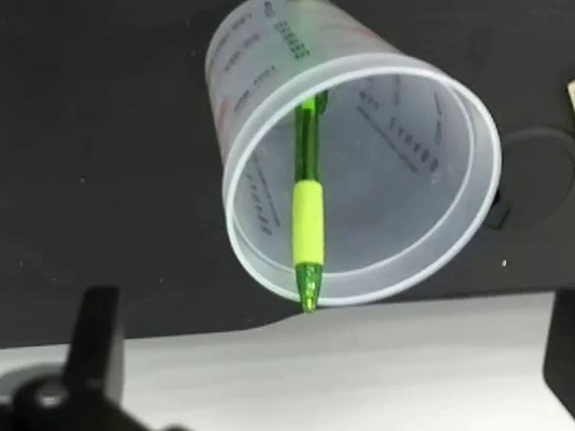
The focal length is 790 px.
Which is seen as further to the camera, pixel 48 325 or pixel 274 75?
pixel 48 325

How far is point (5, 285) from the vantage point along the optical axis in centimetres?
37.5

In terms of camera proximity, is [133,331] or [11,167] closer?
[11,167]

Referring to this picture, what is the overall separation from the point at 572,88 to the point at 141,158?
21.0 cm

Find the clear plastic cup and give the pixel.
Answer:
[404,198]

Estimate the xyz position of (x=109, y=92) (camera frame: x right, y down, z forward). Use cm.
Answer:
(-7.7, -5.3, 33.5)

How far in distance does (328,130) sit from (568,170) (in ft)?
0.486

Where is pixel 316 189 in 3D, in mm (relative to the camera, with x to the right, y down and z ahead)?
(10, -9, 288)

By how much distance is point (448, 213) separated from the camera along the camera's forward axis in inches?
11.29

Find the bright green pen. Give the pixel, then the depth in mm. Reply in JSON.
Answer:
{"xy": [306, 219], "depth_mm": 282}

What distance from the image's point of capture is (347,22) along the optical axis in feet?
0.956

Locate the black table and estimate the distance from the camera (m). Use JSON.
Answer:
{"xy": [5, 106], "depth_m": 0.324}

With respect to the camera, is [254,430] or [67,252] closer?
[67,252]

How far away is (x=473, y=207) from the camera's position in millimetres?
276

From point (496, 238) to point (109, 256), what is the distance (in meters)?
0.209

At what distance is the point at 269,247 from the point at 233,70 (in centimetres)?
6.6

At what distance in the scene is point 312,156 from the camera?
29.4cm

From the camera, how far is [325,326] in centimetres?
58.3

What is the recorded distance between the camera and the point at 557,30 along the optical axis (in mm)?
382

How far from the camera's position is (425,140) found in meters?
0.300
